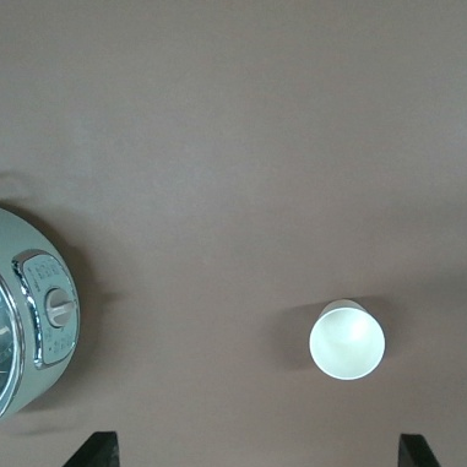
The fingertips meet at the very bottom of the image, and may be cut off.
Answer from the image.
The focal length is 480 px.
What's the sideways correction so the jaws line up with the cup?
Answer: 0.073m to the right
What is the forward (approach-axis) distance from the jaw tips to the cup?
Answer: ~0.336m
